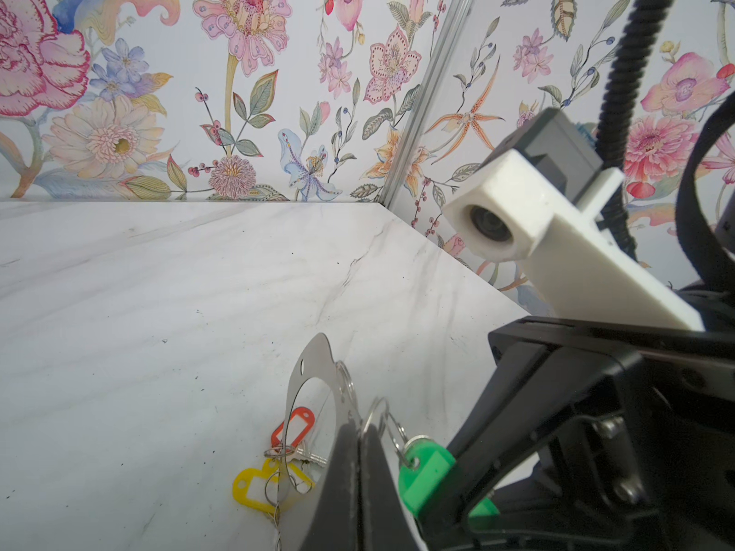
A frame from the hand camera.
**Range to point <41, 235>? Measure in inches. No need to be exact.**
About 14 inches.

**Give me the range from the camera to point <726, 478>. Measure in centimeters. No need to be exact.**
Looks like 9 centimeters.

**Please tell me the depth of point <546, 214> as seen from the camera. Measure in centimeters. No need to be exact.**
11 centimeters or so.

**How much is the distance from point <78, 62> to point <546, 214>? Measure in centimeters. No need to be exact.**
Just about 55 centimeters.

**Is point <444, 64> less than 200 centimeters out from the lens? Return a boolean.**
true

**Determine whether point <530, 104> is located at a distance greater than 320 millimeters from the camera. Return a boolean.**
true

